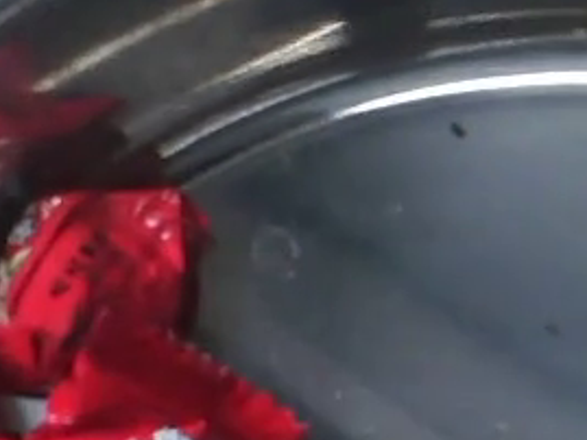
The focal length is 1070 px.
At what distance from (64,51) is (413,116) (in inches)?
1.82

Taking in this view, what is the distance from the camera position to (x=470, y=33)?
0.140 meters

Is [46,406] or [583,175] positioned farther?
[583,175]

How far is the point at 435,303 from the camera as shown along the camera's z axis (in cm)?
13.7

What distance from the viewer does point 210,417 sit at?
0.403 feet

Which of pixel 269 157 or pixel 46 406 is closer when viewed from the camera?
pixel 46 406

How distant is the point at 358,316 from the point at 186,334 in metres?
0.022

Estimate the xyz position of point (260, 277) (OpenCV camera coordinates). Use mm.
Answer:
(-4, 7, 139)

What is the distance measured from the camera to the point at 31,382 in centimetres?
11.7

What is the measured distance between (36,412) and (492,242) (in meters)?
0.060

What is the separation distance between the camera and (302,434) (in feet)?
0.428

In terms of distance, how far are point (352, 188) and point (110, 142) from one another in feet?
0.104

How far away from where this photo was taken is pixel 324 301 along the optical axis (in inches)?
5.43

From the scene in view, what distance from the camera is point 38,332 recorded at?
0.117 metres

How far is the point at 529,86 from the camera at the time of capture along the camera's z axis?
142 mm

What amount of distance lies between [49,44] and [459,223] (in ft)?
0.182

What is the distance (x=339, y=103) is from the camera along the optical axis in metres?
0.143

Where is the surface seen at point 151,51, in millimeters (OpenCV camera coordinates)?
(-17, -20, 130)

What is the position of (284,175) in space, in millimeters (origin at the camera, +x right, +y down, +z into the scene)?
(-1, -6, 142)
